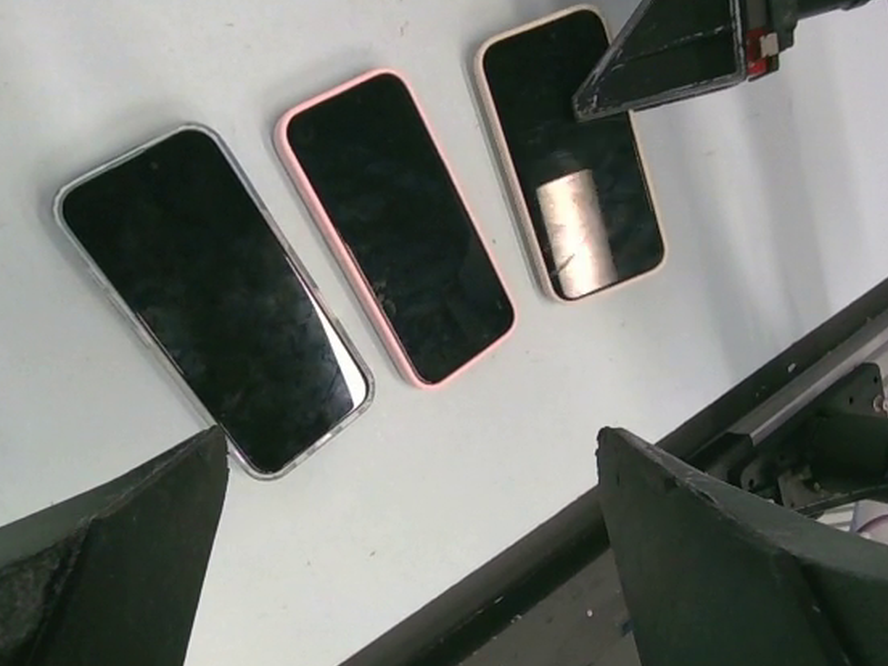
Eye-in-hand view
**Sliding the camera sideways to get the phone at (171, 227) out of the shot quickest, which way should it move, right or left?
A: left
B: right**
B

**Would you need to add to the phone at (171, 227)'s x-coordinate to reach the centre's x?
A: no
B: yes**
B

